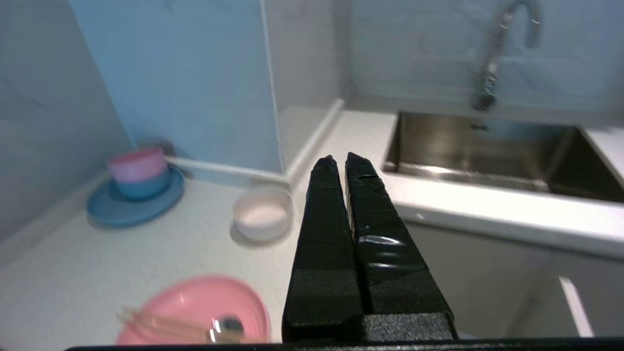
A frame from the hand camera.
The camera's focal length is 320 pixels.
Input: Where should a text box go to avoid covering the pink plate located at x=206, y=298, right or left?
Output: right
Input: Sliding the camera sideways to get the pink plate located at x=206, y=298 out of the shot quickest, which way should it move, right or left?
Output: right
